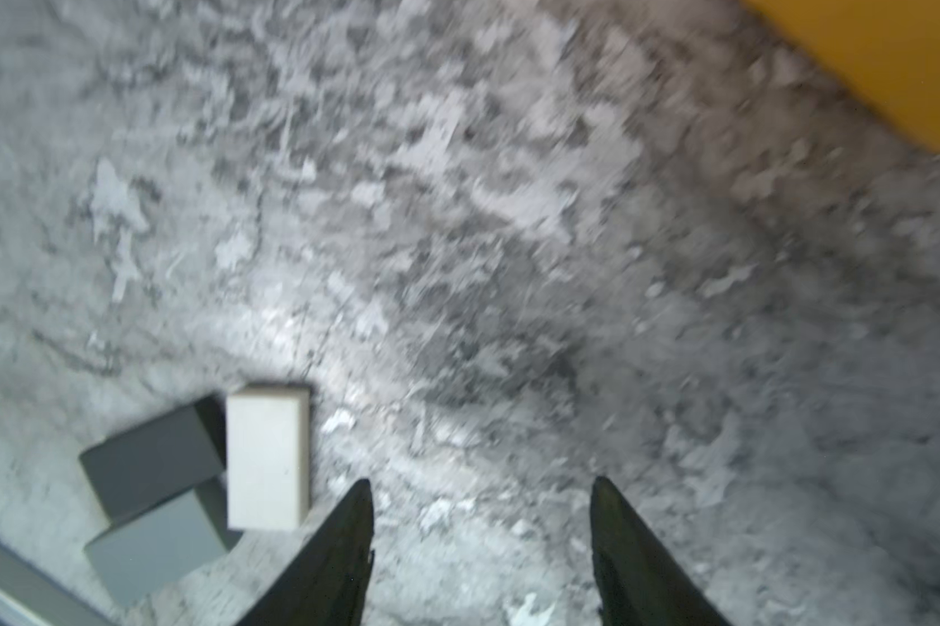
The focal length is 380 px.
Query: If the camera pans left, will the white eraser located at [267, 415] drift toward the middle of the frame?
Result: Yes
Query: Measured horizontally, which side edge of the photo is a shorter distance from the dark grey eraser located at [163, 457]: left or right?
Result: Left
